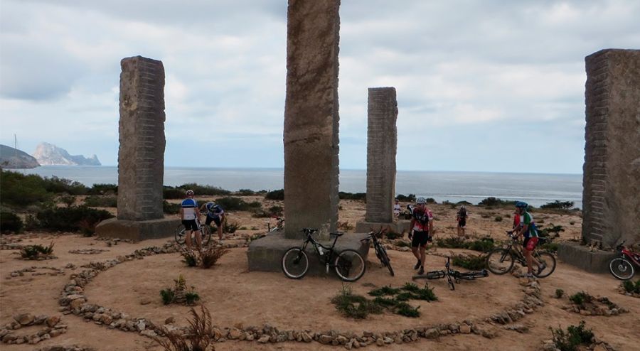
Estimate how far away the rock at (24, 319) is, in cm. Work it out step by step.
Edges: (15, 320), (35, 317)
Physical span ≈ 31.1 cm
Span in pixels = √((35 − 15)² + (320 − 317)²) = 20 px
Focal length ≈ 420 px
Distance = focal length × physical span / span in pixels = 420 × 31.1 / 20 = 653.1 cm
